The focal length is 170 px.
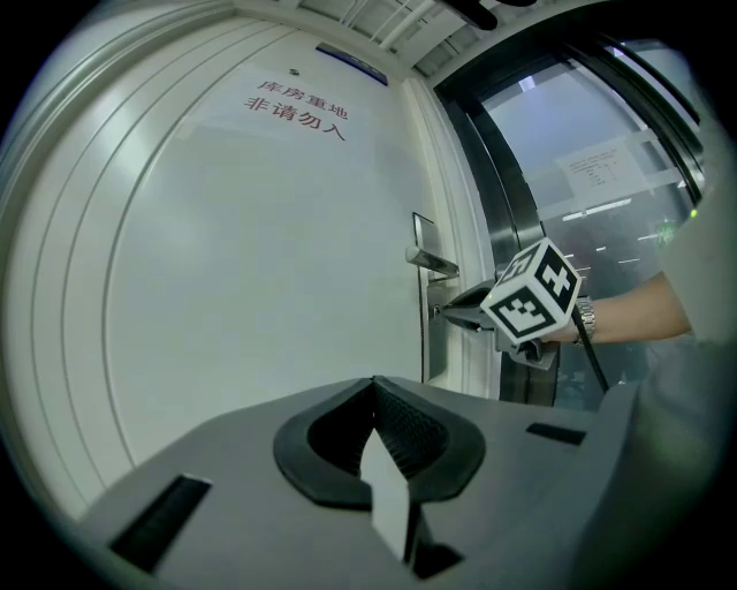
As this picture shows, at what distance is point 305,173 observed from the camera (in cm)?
20.6

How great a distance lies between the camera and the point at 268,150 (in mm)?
176

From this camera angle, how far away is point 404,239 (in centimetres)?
30.2

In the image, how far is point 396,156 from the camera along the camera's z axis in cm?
32.8

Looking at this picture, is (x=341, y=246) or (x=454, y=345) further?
(x=454, y=345)

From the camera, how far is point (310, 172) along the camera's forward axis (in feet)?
0.69

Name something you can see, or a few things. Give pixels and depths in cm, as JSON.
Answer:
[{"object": "plain white door", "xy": [253, 266], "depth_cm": 16.4}]

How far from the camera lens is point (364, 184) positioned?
0.867 ft

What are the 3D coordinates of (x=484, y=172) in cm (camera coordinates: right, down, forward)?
(49.0, -51.3, 56.2)

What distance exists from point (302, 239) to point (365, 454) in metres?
0.31

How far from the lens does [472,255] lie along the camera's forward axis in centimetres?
36.4

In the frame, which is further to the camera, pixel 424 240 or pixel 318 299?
pixel 424 240

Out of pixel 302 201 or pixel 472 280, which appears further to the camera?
pixel 472 280

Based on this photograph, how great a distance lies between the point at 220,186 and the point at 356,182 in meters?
0.20

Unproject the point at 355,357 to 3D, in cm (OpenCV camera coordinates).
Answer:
(-1.6, 8.4, 22.0)

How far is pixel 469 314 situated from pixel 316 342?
0.21m

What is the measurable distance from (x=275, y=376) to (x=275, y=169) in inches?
9.88

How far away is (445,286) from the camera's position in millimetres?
340
